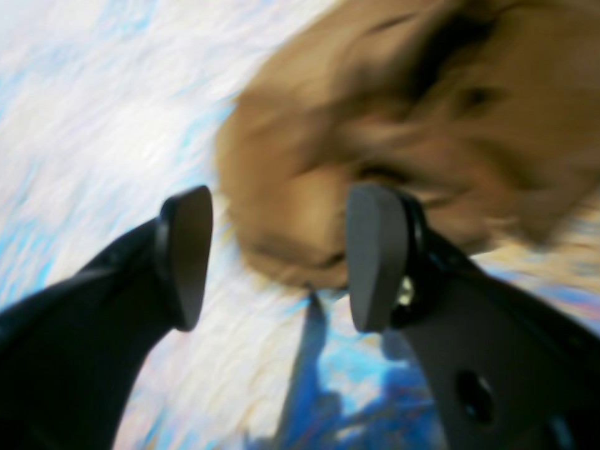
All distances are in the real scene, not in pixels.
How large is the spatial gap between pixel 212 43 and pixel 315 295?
0.981ft

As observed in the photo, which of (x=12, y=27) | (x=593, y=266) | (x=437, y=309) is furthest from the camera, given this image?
(x=12, y=27)

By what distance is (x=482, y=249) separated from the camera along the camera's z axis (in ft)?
0.782

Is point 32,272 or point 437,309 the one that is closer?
point 437,309

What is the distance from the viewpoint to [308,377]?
24.0cm

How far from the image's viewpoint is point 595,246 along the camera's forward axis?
22.5 centimetres

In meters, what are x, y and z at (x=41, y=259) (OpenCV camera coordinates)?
(-0.260, 0.034, 0.332)

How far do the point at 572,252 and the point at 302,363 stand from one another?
0.199 m

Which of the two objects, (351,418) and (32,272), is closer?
(351,418)

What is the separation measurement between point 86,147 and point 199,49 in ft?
0.543

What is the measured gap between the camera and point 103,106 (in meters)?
0.384

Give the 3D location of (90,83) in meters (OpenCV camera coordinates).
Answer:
(-0.254, -0.172, 0.404)

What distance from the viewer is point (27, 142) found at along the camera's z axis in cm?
39.7

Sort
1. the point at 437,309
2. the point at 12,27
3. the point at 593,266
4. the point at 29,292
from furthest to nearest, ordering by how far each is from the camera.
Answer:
the point at 12,27
the point at 29,292
the point at 593,266
the point at 437,309

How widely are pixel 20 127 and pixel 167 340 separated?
35.0 centimetres

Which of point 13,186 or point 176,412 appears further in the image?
point 13,186

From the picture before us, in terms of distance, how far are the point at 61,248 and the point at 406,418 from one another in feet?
1.123

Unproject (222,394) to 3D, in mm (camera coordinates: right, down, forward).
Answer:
(-58, 127, 251)

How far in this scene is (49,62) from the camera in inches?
17.32

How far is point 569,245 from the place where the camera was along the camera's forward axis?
23.1 cm

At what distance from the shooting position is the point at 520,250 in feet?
0.784

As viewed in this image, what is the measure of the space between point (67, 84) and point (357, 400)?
479mm

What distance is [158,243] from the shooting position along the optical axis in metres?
0.081
